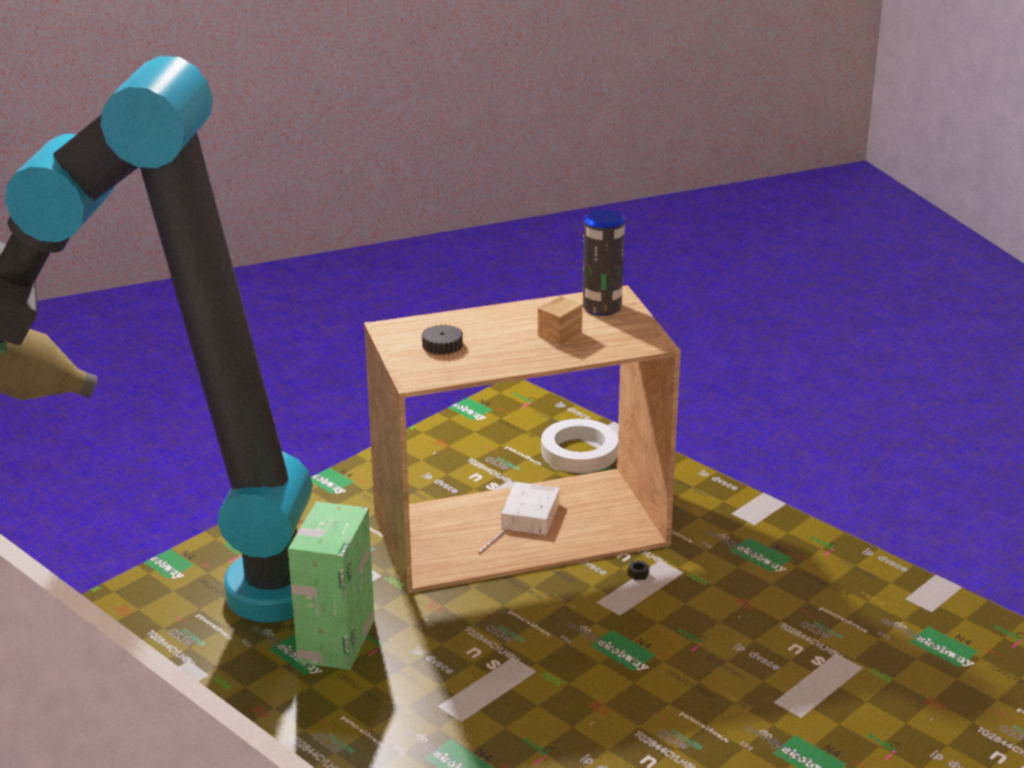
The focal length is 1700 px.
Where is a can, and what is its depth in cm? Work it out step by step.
Position in the image: (603, 262)
Opposite edges: (601, 315), (604, 209)
Size in pixels = sqrt((604 - 601)**2 + (315 - 209)**2) = 106 px
Real size ~ 14.1 cm
Depth = focal length * real size / size in pixels = 1700 * 14.1 / 106 = 226.1 cm
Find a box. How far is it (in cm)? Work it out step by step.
Position in the image: (332, 585)
Opposite edges: (327, 503), (336, 667)
Size in pixels = sqrt((336 - 327)**2 + (667 - 503)**2) = 164 px
Real size ~ 20.2 cm
Depth = focal length * real size / size in pixels = 1700 * 20.2 / 164 = 209.4 cm
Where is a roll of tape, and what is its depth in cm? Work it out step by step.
Position in the image: (579, 458)
Opposite edges: (542, 446), (617, 446)
Size in pixels = 617 - 542 = 75 px
Real size ~ 11.0 cm
Depth = focal length * real size / size in pixels = 1700 * 11.0 / 75 = 249.3 cm
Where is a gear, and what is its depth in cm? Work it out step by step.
Position in the image: (442, 339)
Opposite edges: (422, 339), (462, 339)
Size in pixels = 462 - 422 = 40 px
Real size ~ 5.1 cm
Depth = focal length * real size / size in pixels = 1700 * 5.1 / 40 = 216.8 cm
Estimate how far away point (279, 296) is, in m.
4.666
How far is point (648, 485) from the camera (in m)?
2.347
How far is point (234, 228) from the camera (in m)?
4.771
